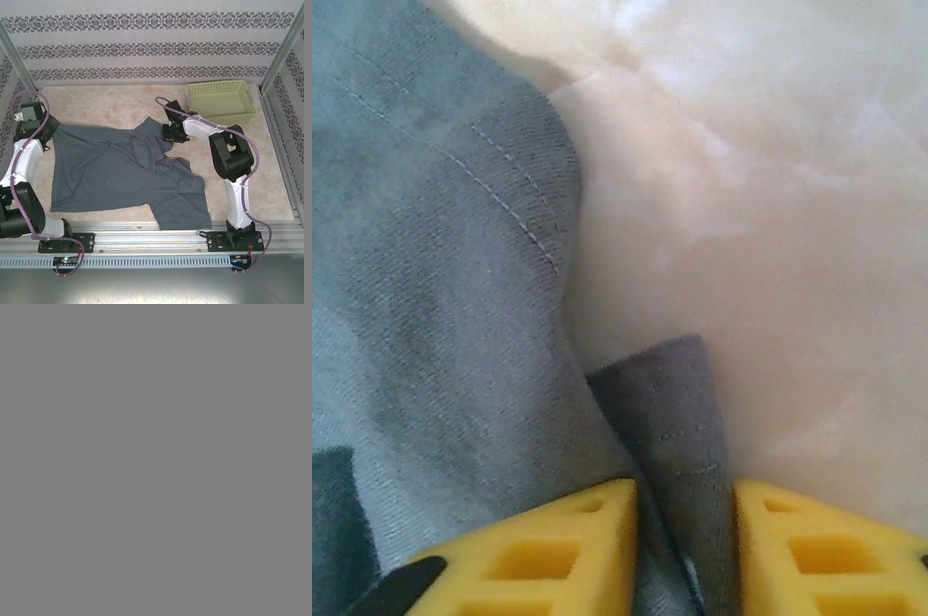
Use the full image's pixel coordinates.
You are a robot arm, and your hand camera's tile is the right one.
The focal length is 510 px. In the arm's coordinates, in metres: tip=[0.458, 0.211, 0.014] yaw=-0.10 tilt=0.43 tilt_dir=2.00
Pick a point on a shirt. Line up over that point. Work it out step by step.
Shirt: at (415, 257)
Going straight down, the gripper lands at: (686, 504)
Gap right in the picture ≈ -0.049 m
Gap up in the picture ≈ 0.046 m
Picture right, in the arm's axes = (cos(yaw), sin(yaw)) = (cos(-0.10), sin(-0.10)) = (0.995, -0.100)
Picture up, in the arm's axes = (-sin(yaw), cos(yaw)) = (0.100, 0.995)
Move = gap right × picture right + gap up × picture up = -0.049 × (0.995, -0.100) + 0.046 × (0.100, 0.995) = (-0.044, 0.051) m
Target = tip + move = (0.458, 0.211) + (-0.044, 0.051) = (0.414, 0.262) m
Length of the move = √((-0.044)² + 0.051²) = 0.067 m
Lined up already (within 0.02 m)? 0.067 ≥ 0.02, so no
